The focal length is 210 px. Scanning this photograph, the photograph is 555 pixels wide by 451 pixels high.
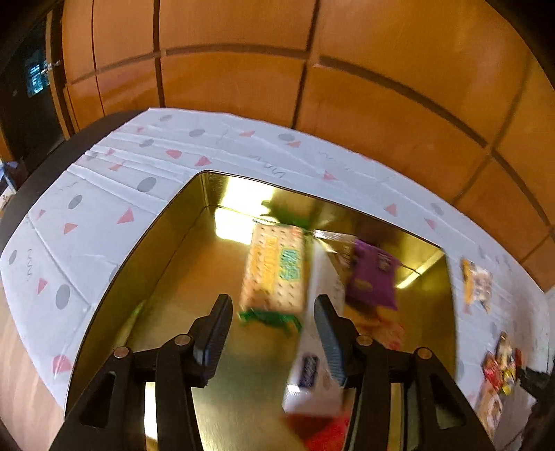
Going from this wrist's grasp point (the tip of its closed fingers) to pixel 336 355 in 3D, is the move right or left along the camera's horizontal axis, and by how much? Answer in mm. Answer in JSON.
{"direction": "right", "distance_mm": 25}

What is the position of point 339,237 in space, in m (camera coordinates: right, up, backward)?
(0.067, 0.004, -0.210)

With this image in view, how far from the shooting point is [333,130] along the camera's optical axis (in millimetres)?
366

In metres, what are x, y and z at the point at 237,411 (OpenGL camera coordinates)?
(-0.028, -0.132, -0.125)

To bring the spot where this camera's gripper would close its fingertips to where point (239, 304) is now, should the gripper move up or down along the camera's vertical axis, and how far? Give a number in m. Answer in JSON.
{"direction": "down", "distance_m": 0.020}

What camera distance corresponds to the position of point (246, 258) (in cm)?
20.4

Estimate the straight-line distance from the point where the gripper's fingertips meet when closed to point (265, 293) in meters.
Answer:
0.034

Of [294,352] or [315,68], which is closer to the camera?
[294,352]

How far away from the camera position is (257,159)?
0.988 feet

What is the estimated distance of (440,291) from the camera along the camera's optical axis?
16.4 cm

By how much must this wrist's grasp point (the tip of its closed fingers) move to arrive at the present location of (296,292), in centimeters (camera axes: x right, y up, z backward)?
(1.9, -0.6, -3.7)

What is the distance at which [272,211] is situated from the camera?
0.721 ft

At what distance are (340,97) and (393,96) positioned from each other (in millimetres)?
100

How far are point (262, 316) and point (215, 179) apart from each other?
139 millimetres

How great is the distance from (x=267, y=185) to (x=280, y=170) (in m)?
0.105

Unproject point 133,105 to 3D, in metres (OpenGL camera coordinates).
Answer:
(-0.440, 0.430, -0.460)

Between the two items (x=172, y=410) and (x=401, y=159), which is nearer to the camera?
(x=172, y=410)

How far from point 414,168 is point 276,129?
287 millimetres

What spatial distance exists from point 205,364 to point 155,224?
5.16 inches

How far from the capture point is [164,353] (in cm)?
6.3

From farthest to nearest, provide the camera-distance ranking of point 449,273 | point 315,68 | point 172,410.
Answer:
point 315,68, point 449,273, point 172,410

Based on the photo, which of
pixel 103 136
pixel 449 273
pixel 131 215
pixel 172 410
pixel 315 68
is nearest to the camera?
pixel 172 410

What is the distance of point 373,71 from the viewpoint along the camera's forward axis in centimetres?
24.4

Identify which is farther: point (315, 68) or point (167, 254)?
point (315, 68)

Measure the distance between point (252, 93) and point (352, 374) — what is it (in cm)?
47.0

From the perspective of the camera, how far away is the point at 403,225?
0.259 meters

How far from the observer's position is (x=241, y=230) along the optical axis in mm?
222
